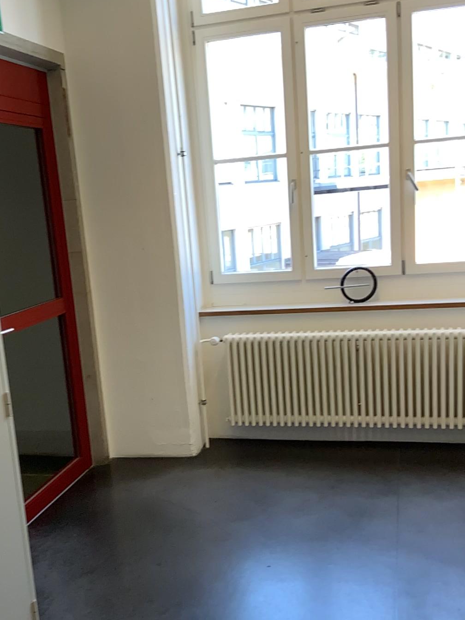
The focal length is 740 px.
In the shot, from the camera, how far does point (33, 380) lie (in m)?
4.61

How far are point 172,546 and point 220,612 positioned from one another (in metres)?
0.62

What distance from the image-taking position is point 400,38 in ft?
14.5

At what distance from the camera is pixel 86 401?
4.57 meters

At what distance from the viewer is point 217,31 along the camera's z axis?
4626mm

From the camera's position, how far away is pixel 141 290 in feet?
14.7

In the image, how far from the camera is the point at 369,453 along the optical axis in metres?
4.48

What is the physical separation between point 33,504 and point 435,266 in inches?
110

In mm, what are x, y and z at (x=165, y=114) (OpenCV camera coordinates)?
(-389, -1129, 4308)

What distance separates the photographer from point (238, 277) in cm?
495

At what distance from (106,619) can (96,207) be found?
2.49 metres

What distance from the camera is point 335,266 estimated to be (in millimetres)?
4857

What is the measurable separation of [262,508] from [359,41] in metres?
2.83

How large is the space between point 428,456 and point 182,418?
1.50 m

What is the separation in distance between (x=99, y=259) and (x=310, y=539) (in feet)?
7.04

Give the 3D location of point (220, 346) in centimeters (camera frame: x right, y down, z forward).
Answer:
(-8, 23, 474)

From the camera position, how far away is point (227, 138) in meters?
4.81

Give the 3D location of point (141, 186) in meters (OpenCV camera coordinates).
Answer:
(-0.54, -0.73, 4.38)
